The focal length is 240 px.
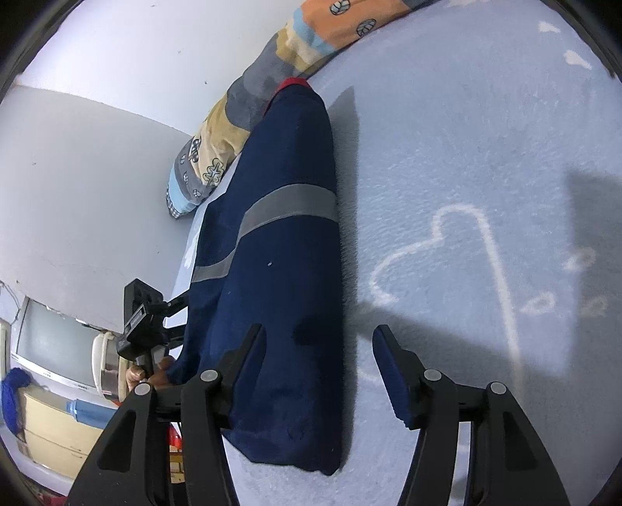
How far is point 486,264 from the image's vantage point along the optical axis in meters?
0.094

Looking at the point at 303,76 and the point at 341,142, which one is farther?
the point at 303,76

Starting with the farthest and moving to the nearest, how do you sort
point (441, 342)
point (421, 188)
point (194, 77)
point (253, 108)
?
1. point (194, 77)
2. point (253, 108)
3. point (421, 188)
4. point (441, 342)

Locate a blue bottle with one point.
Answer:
(89, 413)

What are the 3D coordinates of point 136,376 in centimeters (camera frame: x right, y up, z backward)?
(-26.7, -16.5, -25.8)

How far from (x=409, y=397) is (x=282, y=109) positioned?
0.270m

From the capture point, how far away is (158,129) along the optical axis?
0.936 m

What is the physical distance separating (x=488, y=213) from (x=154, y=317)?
38.3 centimetres

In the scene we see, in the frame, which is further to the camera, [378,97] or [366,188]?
[378,97]

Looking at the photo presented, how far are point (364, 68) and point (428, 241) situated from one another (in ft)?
0.968

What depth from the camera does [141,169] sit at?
85.2 cm

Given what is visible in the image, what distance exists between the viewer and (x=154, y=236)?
858mm

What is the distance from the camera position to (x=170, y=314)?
29.5 cm

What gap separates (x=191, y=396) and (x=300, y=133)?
20.8 centimetres

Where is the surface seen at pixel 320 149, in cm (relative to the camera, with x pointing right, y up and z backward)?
(0.5, 10.1, -19.3)

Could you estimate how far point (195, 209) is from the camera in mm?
1002

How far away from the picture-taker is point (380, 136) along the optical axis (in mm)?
183

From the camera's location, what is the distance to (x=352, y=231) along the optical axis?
17.6 cm
